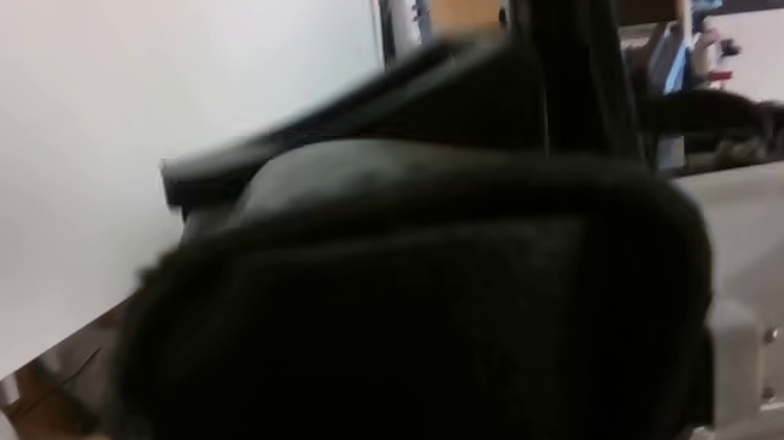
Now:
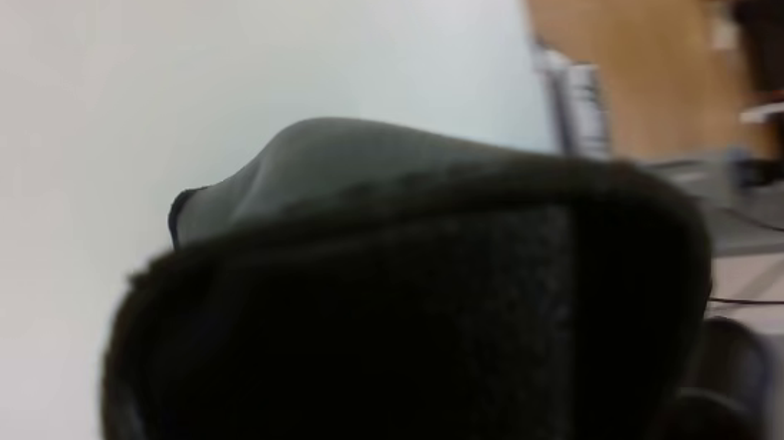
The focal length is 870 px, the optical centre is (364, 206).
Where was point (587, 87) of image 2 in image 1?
[415, 8]
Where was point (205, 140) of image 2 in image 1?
out of view
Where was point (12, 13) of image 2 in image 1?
out of view
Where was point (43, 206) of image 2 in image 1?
out of view
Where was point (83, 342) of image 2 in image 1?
out of view
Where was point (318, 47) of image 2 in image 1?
out of view
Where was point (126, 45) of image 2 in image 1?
out of view
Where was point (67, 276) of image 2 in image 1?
out of view
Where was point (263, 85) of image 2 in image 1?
out of view
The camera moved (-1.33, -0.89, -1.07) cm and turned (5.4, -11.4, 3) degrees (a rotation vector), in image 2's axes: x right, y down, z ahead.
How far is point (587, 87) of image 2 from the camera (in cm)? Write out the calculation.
Same point in image 1: (415, 8)
Lens distortion: small
Without the rotation = (415, 8) rotated by (-5.4, 11.4, -3) degrees = (582, 81)
Disparity in y = 81 - 87 = -6 px, too small to triangulate
Estimated depth ~ 137.7 cm
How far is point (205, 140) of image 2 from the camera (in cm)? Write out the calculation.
Same point in image 1: out of view, so can't triangulate
Estimated depth ~ 43.1 cm
